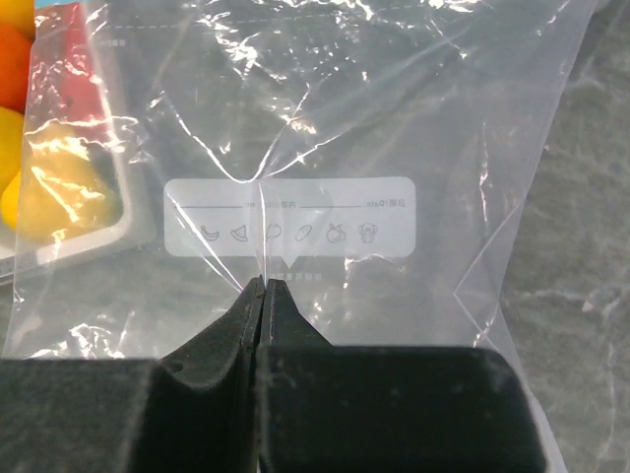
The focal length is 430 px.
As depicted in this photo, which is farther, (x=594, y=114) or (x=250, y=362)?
(x=594, y=114)

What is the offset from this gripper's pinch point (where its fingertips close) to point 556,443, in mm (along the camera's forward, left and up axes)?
(179, -195, -136)

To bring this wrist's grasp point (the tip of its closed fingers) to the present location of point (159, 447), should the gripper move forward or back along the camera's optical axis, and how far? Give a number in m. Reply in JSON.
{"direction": "back", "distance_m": 0.113}

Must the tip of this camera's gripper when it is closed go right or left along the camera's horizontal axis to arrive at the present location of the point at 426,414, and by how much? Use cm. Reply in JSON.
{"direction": "right", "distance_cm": 2.4}

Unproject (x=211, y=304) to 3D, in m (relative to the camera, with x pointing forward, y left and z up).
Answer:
(0.328, 0.081, -0.052)

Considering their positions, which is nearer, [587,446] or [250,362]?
[250,362]

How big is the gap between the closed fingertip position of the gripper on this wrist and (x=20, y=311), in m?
0.283

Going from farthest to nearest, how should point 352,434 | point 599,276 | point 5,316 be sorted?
point 599,276 > point 5,316 > point 352,434

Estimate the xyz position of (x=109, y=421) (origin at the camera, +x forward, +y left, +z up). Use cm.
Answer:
(3.0, 1.5, -1.3)

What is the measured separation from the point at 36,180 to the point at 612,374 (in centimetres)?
44.5

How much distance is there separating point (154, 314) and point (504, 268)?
0.917 ft

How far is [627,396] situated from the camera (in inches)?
13.28

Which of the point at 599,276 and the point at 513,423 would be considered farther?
the point at 599,276

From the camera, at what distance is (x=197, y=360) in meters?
0.076

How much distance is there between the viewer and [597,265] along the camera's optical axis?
355 millimetres

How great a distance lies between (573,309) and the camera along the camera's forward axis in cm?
34.8

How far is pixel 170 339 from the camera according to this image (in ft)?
1.067

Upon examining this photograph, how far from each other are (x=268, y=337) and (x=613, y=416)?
1.168 feet

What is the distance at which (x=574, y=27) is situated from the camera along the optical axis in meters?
0.392

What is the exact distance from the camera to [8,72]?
0.979 ft

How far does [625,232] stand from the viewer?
0.362 meters

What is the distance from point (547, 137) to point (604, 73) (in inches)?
3.30

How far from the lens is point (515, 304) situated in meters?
0.345

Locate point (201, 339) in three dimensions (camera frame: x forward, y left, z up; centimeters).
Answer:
(8.9, 2.4, -2.2)

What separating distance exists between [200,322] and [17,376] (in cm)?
31.0

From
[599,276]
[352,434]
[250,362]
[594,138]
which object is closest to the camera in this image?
[352,434]

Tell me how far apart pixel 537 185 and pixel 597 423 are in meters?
0.186
